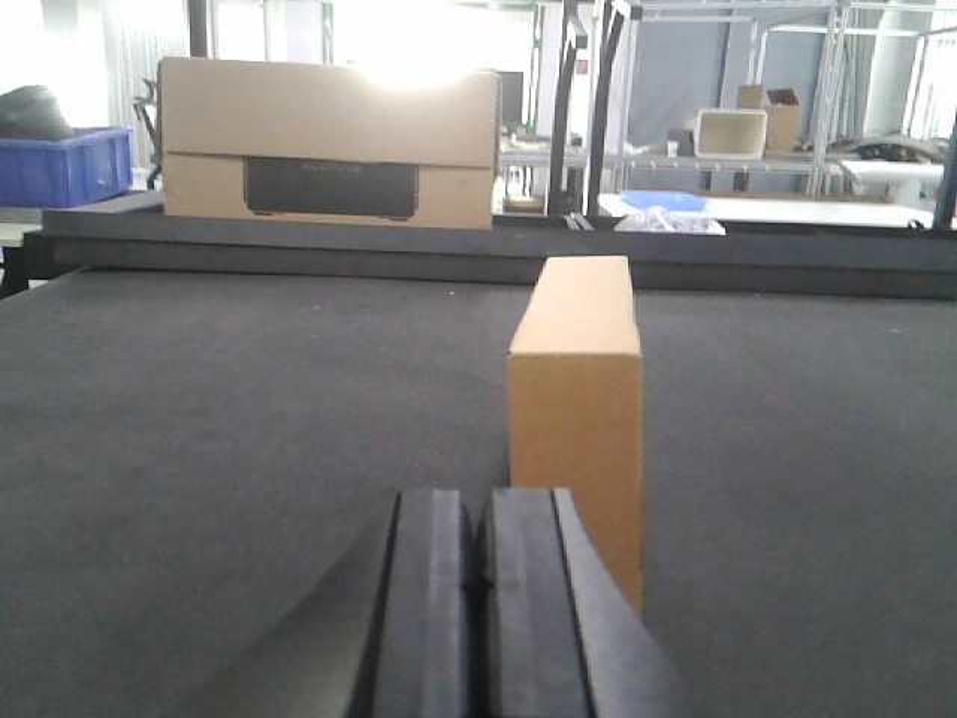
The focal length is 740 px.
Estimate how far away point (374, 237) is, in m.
1.064
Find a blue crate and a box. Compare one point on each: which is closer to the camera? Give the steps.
Blue crate: at (84, 168), depth ≈ 175.9 cm
Box: at (576, 347), depth ≈ 30.2 cm
Compare the depths: 30.2 < 175.9
Closer to the camera: box
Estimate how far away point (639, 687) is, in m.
0.077
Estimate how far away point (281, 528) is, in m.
0.445
